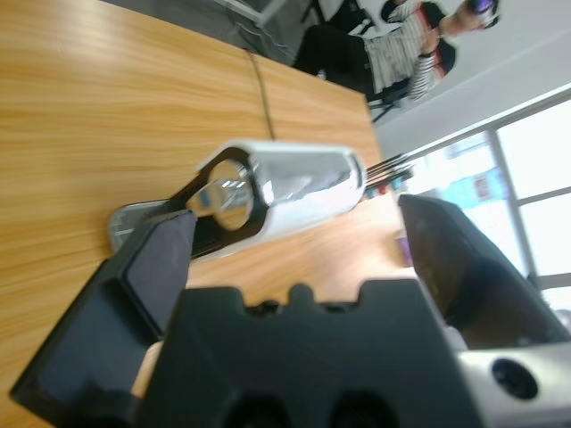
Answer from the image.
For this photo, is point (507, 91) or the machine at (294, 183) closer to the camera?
The machine at (294, 183).
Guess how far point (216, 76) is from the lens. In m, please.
About 0.509 m.
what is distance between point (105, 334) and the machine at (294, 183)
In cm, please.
About 20.7 cm.
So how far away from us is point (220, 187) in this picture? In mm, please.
About 245 mm.
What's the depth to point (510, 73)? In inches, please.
About 53.6 in.
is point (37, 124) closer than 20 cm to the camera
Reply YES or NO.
NO.
